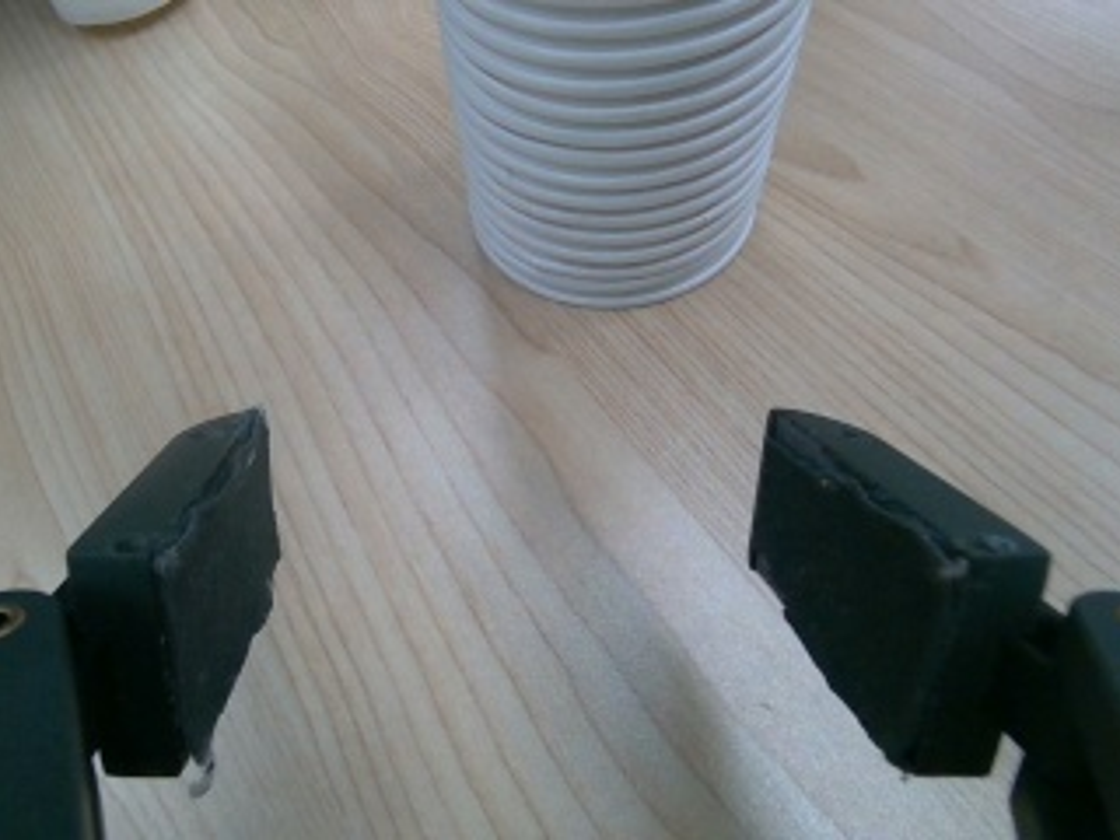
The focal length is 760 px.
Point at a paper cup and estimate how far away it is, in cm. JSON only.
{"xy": [617, 96], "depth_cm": 13.4}
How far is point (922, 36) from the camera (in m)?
0.21
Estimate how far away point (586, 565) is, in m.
0.15
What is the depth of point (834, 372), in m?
0.16
